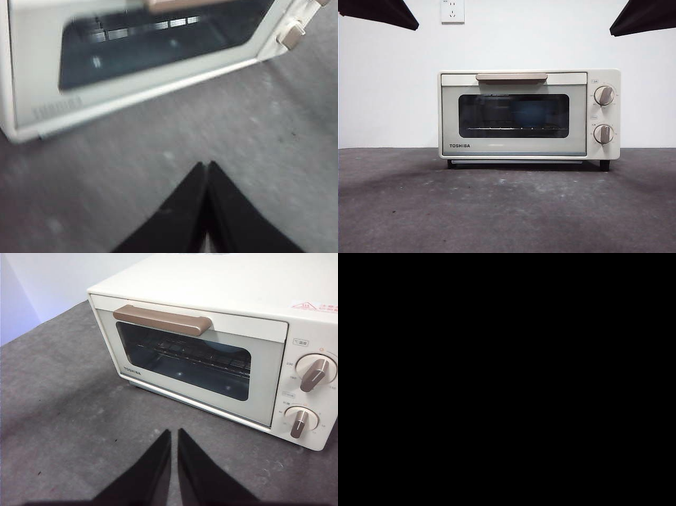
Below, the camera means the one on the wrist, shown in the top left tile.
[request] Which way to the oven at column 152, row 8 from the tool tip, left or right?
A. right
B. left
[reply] B.
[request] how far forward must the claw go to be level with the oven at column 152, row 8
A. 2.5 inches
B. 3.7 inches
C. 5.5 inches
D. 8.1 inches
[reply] C.
